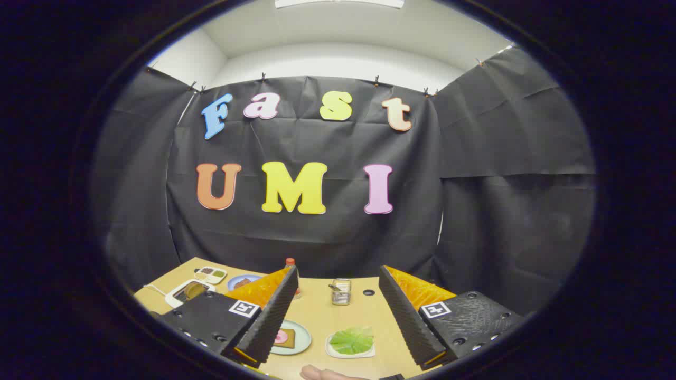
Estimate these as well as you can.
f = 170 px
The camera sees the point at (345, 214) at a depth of 35.8 in.
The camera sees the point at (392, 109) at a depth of 36.0 in.
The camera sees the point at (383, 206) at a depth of 36.6 in.
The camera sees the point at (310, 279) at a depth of 29.1 in.
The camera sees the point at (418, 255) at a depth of 36.1 in.
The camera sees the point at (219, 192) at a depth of 31.1 in.
